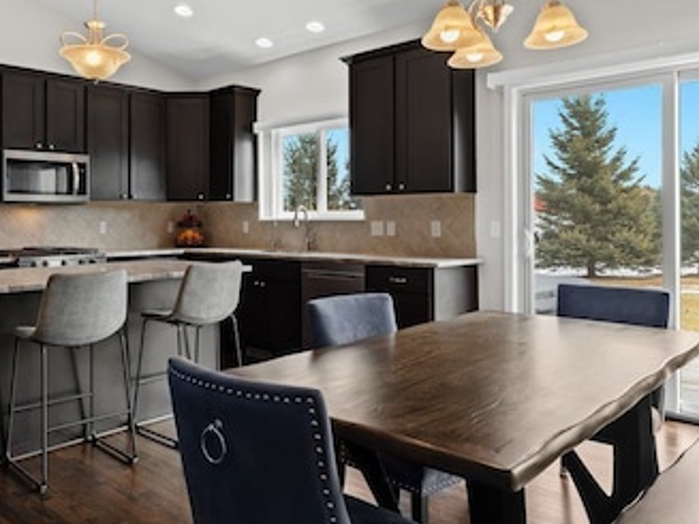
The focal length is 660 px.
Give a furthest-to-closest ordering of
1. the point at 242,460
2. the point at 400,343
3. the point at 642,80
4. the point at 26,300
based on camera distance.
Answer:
1. the point at 642,80
2. the point at 26,300
3. the point at 400,343
4. the point at 242,460

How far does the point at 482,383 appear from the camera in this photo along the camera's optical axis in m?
1.91

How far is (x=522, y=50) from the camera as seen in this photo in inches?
179

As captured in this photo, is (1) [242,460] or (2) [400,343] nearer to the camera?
(1) [242,460]

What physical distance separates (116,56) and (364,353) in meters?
2.06

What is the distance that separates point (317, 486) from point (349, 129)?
4457 mm

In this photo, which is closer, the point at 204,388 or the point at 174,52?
the point at 204,388

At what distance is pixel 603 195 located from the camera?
4.44m

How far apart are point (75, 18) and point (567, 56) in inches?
166

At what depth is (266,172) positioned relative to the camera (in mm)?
6376

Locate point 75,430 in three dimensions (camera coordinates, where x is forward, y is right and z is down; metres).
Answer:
(3.43, -1.47, 0.90)

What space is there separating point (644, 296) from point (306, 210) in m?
3.41

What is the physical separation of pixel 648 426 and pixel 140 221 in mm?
5136

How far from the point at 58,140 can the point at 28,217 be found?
751mm

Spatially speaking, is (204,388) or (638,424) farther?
(638,424)

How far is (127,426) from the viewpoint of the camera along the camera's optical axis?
3679 mm

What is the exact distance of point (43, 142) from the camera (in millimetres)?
5279

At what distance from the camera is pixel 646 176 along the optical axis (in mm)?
4295

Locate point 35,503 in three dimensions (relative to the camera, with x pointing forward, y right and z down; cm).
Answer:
(269, -133, 101)

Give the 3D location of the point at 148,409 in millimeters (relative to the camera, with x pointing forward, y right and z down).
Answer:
(3831, -1198, 865)

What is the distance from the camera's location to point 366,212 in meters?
5.64

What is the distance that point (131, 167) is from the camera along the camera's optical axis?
19.7 ft

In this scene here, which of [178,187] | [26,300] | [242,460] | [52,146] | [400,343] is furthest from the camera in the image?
[178,187]
